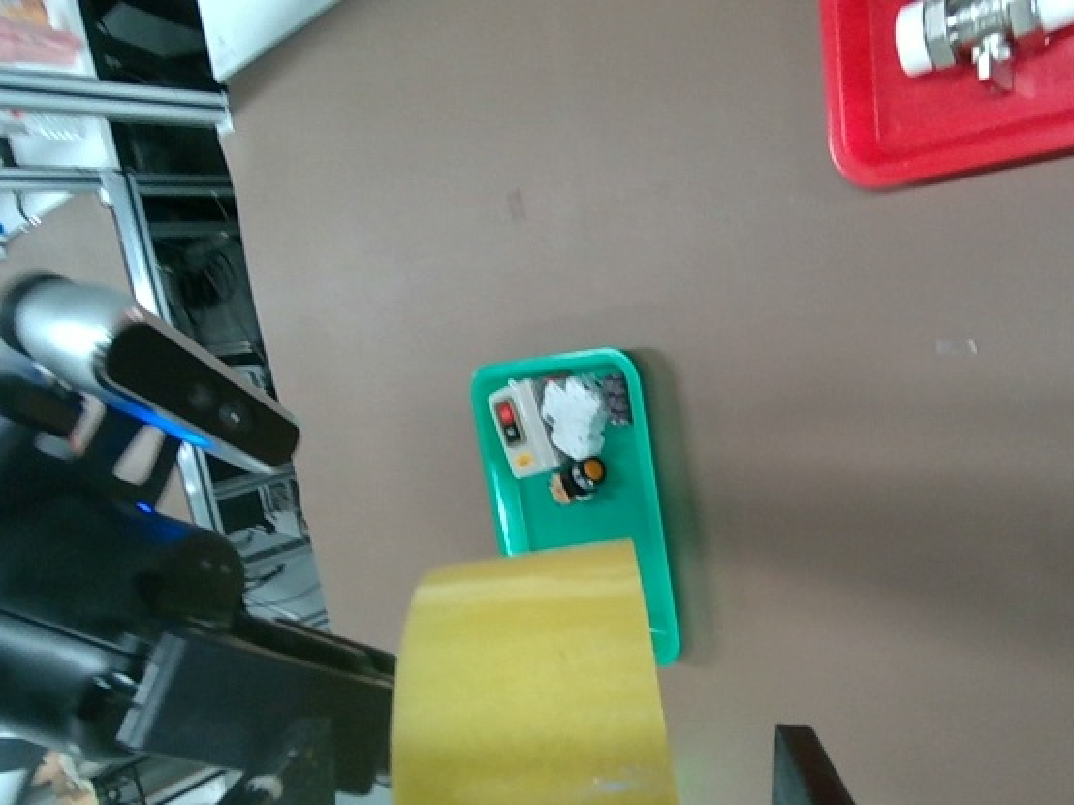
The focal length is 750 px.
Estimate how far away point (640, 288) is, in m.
0.725
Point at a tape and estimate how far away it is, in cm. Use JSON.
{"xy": [534, 776], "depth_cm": 13.3}
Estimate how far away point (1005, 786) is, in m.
0.599
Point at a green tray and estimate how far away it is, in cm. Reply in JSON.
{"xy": [625, 513], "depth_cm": 79.1}
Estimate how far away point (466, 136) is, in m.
0.839
